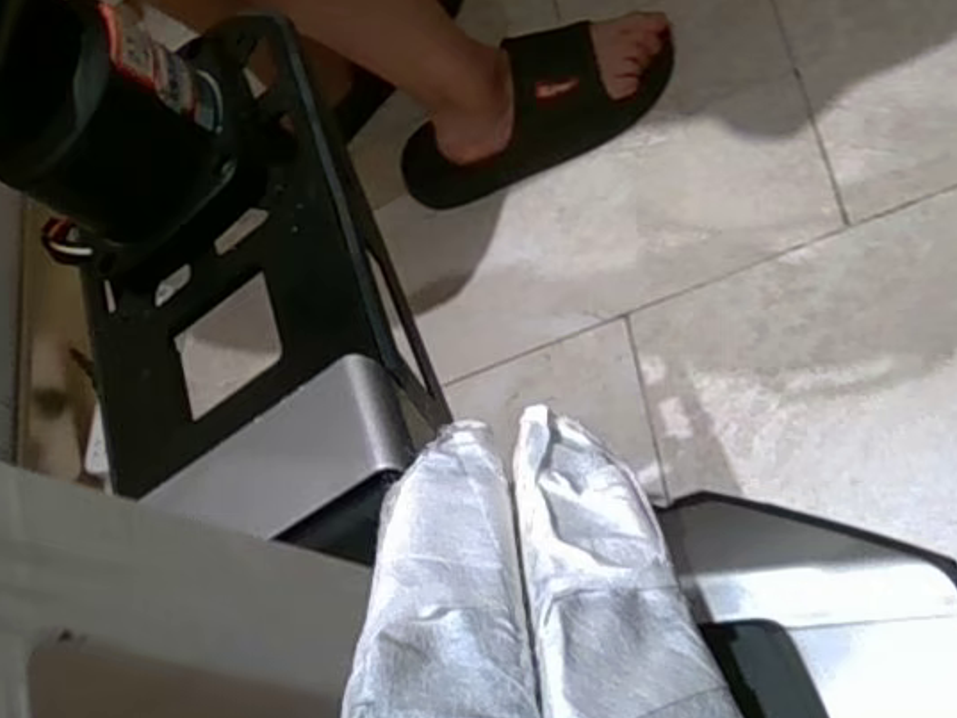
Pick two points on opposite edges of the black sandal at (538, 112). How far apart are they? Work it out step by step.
Actual span ≈ 14.6 cm
Edges: (506, 39), (560, 163)
Apparent span = √((560 - 506)² + (163 - 39)²) = 135 px
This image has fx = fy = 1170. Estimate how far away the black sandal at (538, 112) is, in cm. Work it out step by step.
Depth = focal length · actual span / apparent span = 1170 · 14.6 / 135 = 126.5 cm
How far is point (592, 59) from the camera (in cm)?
126.6
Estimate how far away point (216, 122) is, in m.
0.577
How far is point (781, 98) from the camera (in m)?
1.202
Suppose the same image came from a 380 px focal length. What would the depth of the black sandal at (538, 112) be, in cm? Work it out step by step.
Depth = focal length · actual span / apparent span = 380 · 14.6 / 135 = 41.1 cm
